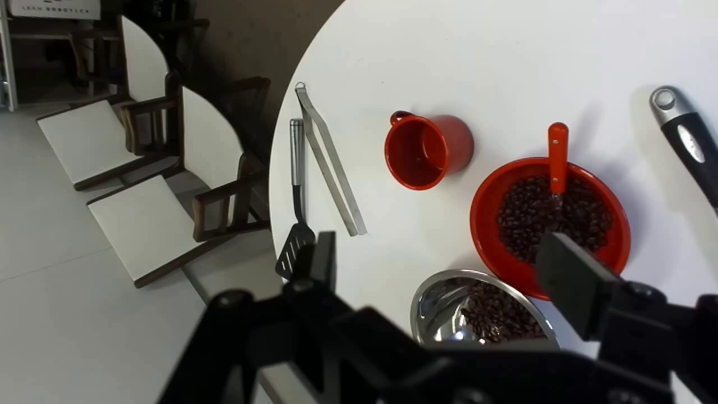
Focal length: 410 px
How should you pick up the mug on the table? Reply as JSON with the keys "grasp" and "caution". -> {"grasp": "Close the gripper around the outside of the mug's body or on its handle, with gentle force.", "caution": "Keep it upright while lifting, in case there is something inside, and avoid knocking the nearby tongs or bowl."}
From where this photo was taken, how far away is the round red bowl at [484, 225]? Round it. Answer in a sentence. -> I'd say 53 centimeters.
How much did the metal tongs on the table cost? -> I can't tell what the tongs cost from a photo.
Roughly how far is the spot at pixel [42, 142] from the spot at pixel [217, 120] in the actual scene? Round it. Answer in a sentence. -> That's roughly 103 centimeters.
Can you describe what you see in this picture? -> Your dark gripper is over a white round table holding a red mug, metal tongs, a black spatula, a red bowl and a metal bowl of dark beans, and a black-handled utensil, with two chairs with white seats on the floor beside it.
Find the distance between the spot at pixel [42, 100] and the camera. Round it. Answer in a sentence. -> The depth is 216 centimeters.
